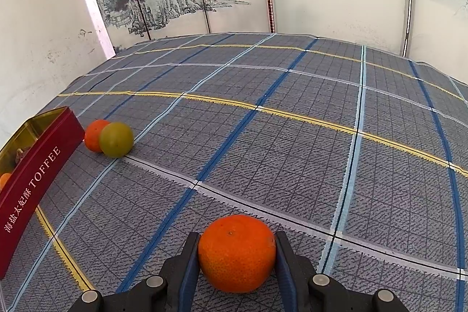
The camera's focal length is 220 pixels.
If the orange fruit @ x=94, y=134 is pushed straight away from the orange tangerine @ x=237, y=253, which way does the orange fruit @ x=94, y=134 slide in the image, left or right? Left
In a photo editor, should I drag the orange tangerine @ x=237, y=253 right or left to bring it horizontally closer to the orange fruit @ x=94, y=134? Left
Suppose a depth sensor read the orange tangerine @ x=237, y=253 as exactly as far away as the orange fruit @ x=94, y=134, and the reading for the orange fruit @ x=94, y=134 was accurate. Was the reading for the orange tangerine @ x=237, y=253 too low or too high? Too high
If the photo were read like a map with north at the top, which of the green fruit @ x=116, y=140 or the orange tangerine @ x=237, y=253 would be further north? The green fruit
